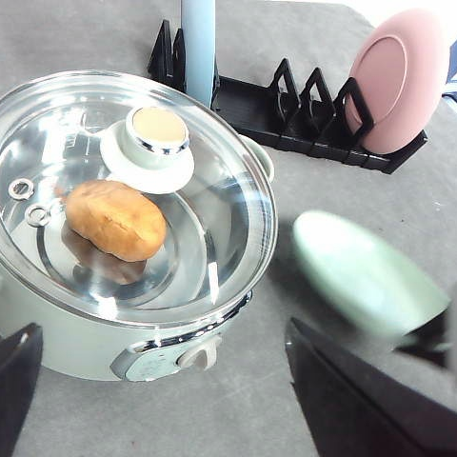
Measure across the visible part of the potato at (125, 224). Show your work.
Real size ≈ 9.0 cm
Edge pixels: (74, 188), (158, 248)
Size in the image = √((158 − 74)² + (248 − 188)²) = 103 px
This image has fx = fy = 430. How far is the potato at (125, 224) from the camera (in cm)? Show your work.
Depth = focal length × real size ÷ size in the image = 430 × 9.0 ÷ 103 = 37.6 cm
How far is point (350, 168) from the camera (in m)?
0.682
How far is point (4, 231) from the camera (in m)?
0.286
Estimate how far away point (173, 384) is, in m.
0.404
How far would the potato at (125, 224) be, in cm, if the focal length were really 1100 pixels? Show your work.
Depth = focal length × real size ÷ size in the image = 1100 × 9.0 ÷ 103 = 96.1 cm
